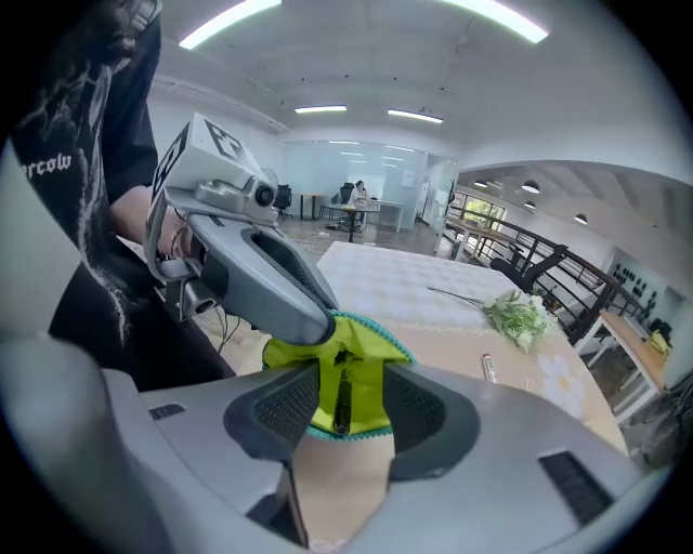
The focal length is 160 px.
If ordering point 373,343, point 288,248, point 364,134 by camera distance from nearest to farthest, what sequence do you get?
point 373,343 < point 288,248 < point 364,134

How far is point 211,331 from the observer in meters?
1.181

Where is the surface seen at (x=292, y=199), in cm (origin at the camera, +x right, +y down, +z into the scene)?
(-172.6, -248.6, 454.5)

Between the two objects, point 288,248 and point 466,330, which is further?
point 466,330

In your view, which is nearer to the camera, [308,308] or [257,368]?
[308,308]

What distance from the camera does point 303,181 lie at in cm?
439.1

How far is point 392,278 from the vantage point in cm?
45.7

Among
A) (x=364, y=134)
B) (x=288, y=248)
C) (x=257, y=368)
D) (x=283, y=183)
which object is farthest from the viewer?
(x=283, y=183)

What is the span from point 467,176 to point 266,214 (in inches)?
237.67

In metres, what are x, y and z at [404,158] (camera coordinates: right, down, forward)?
(1.595, -3.566, 3.975)

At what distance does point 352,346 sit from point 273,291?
0.050 metres

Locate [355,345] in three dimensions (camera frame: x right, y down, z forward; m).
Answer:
(0.003, 0.035, 0.084)

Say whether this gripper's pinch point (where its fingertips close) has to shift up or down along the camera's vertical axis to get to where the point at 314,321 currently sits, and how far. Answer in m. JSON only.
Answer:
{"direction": "up", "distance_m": 0.034}

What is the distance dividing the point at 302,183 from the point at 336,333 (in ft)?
17.867

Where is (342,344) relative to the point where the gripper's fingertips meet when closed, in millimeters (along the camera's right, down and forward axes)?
(3, -18, -20)

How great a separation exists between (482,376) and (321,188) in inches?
206.66

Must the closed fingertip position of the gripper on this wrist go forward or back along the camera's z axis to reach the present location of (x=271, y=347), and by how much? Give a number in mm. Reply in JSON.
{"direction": "back", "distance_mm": 20}

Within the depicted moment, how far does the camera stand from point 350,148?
395.6cm

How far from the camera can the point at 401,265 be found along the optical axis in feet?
1.769

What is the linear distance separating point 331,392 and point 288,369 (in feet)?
0.110

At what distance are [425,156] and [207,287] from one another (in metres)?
5.749

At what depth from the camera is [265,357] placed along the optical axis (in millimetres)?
87

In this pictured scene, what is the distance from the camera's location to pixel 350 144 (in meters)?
3.905

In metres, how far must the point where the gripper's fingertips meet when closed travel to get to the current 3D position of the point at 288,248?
0.092

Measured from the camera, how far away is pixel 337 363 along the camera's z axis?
0.092 m

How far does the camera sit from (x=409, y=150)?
3.854 metres

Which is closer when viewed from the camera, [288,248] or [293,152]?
[288,248]
